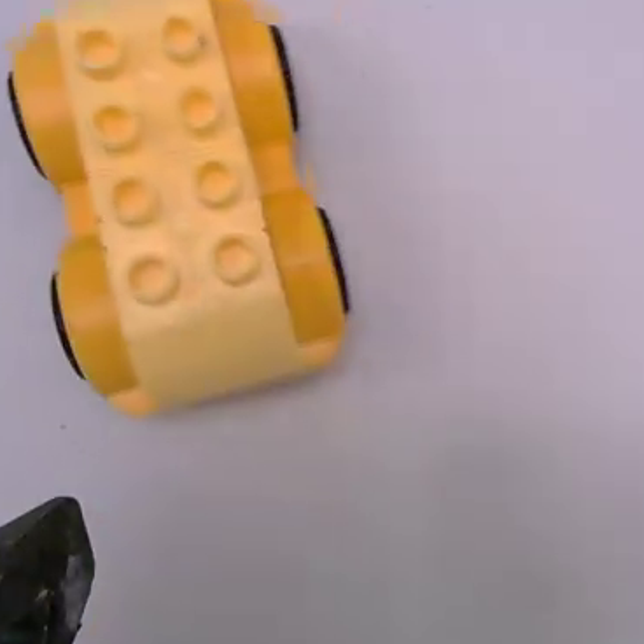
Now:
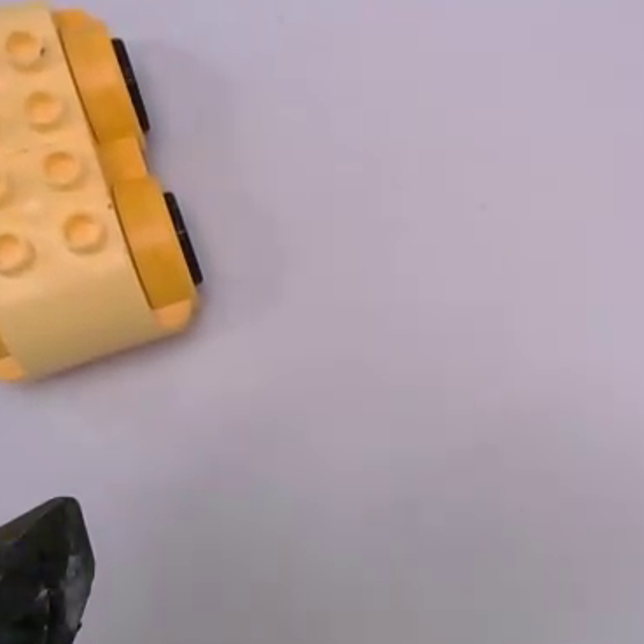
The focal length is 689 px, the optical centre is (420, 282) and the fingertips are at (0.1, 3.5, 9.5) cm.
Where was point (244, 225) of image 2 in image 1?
[393, 244]
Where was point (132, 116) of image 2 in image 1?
[286, 117]
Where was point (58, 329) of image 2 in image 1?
[197, 364]
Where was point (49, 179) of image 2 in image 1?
[201, 194]
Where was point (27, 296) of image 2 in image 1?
[167, 328]
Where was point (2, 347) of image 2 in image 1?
[134, 378]
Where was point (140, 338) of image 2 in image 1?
[283, 371]
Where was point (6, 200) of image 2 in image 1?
[151, 216]
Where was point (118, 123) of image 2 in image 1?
[270, 124]
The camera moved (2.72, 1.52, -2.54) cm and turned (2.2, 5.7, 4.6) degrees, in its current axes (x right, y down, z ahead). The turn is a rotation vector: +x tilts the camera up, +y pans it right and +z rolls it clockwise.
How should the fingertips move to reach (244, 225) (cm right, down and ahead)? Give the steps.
Same point in image 1: (393, 244)
Lens distortion: small
Without the rotation = (393, 244) rotated by (-2.2, -5.7, -4.6) degrees = (322, 275)
Disparity in x = 322 − 244 = 78 px
Pixels from centre = 322 − 420 = -98 px
Depth = (focal length × move right − pixels from centre × move ahead) ÷ disparity = (689 × 2.72 − (-98) × (-2.54)) ÷ 78 = (1874.08 − 248.92) ÷ 78 = 1625.16 ÷ 78 = 20.8 cm
Right of the camera = (x − centre x) × depth ÷ focal length = (244 − 420) × 20.8 ÷ 689 = -5.3 cm
Down from the camera = (y − centre y) × depth ÷ focal length = (225 − 282) × 20.8 ÷ 689 = -1.7 cm
Offset = (right, down, depth) − fingertips = (-5.3, -1.7, 20.8) − (0.1, 3.5, 9.5) = (-5.4, -5.2, 11.3) cm
Between the fingers? no
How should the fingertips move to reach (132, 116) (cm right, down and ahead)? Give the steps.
Same point in image 1: (286, 117)
Lens distortion: small
Without the rotation = (286, 117) rotated by (-2.2, -5.7, -4.6) degrees = (203, 155)
Disparity in x = 203 − 132 = 71 px
Pixels from centre = 203 − 420 = -217 px
Depth = (focal length × move right − pixels from centre × move ahead) ÷ disparity = (689 × 2.72 − (-217) × (-2.54)) ÷ 71 = (1874.08 − 551.18) ÷ 71 = 1322.9 ÷ 71 = 18.6 cm
Right of the camera = (x − centre x) × depth ÷ focal length = (132 − 420) × 18.6 ÷ 689 = -7.8 cm
Down from the camera = (y − centre y) × depth ÷ focal length = (116 − 282) × 18.6 ÷ 689 = -4.5 cm
Offset = (right, down, depth) − fingertips = (-7.8, -4.5, 18.6) − (0.1, 3.5, 9.5) = (-7.9, -8.0, 9.1) cm
Between the fingers? no
